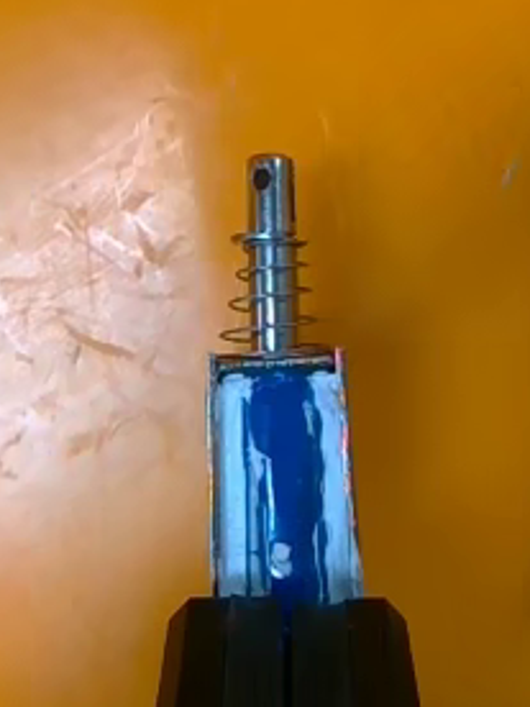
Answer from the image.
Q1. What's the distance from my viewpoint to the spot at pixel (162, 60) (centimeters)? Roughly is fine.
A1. That's 14cm.

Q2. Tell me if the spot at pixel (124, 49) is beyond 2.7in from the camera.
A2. Yes

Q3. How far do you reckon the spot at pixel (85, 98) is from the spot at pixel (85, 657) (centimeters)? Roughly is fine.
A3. Straight line: 8cm.

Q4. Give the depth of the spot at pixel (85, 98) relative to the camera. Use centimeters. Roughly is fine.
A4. 14cm or so.

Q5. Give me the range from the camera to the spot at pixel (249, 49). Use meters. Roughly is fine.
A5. The spot at pixel (249, 49) sits about 0.14m away.

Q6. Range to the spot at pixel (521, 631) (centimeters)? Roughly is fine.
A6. Roughly 14cm from the viewpoint.

